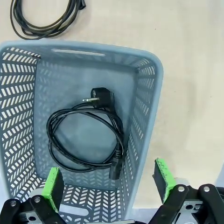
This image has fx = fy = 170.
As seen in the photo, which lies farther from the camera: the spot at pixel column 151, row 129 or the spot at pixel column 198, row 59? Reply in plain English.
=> The spot at pixel column 198, row 59 is deeper.
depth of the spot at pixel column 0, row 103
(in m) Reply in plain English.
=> It's about 0.210 meters away.
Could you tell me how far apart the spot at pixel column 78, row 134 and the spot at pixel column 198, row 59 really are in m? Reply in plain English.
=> 0.290 meters
